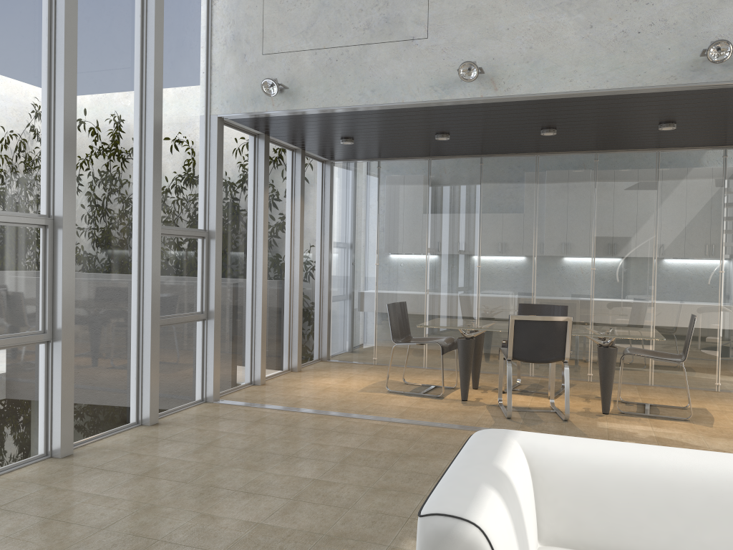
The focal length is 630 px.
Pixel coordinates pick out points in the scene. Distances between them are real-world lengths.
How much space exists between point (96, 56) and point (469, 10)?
114 inches

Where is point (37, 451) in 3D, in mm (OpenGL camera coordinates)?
(-2185, -1172, -4216)

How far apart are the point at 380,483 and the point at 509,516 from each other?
84.8 inches

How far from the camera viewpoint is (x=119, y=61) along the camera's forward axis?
4.84 metres

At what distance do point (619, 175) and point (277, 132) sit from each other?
3927mm

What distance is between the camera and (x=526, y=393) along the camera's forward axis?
6.71 metres

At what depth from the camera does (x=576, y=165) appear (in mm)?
7474

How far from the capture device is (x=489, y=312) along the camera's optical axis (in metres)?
7.83

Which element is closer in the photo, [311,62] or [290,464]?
[290,464]

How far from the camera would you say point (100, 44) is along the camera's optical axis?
15.3ft

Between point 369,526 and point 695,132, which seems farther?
point 695,132

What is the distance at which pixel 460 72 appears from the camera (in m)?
4.96

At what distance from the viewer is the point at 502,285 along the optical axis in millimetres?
7788

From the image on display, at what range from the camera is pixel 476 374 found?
685cm

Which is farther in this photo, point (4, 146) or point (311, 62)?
point (311, 62)

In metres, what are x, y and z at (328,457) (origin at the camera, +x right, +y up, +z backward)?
(-0.27, -1.26, -4.40)

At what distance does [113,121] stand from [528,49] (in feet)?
10.7

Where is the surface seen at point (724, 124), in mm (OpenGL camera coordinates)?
(3327, 1392, -5894)

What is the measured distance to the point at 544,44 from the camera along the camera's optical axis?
4.94 metres

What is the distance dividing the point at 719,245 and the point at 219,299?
5394 mm

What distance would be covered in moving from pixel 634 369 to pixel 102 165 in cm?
600

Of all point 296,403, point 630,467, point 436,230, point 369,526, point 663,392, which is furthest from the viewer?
point 436,230

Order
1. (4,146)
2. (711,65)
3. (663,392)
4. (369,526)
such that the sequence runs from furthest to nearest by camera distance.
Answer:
(663,392)
(711,65)
(4,146)
(369,526)
